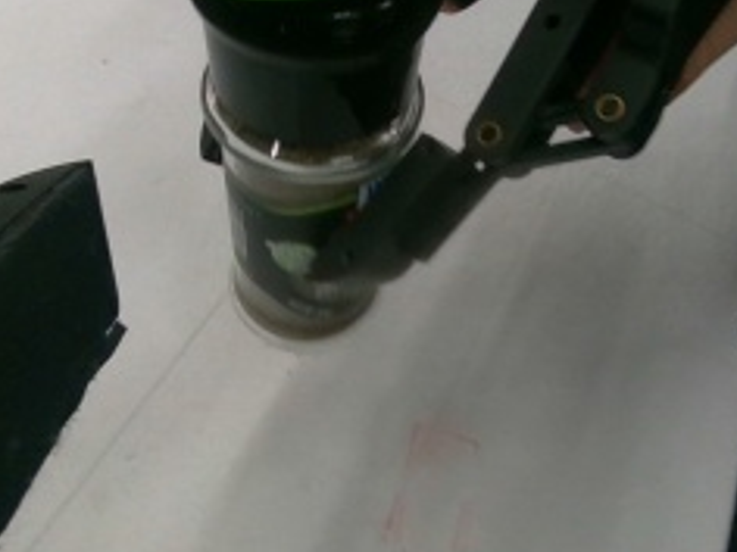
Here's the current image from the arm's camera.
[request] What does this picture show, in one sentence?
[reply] It shows a dark mechanical gripper closing around a dark-lidded jar on a pale surface.
[request] What is the depth value of the point at column 235, row 163? A rough figure will do.
[reply] Approximately 12 cm.
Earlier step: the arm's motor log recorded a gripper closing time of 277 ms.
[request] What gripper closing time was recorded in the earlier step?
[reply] 277 ms
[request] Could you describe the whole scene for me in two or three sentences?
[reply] A glass jar with a dark lid and a dark label stands on a whitish surface. A dark gripper with jointed links and brass-coloured pivots reaches in from the upper right and touches or overlaps the jar, while another dark piece sticks in from the left. There are faint reddish marks on the surface near the bottom.
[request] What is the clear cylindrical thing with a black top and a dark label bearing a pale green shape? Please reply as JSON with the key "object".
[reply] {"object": "glass jar with a black lid"}
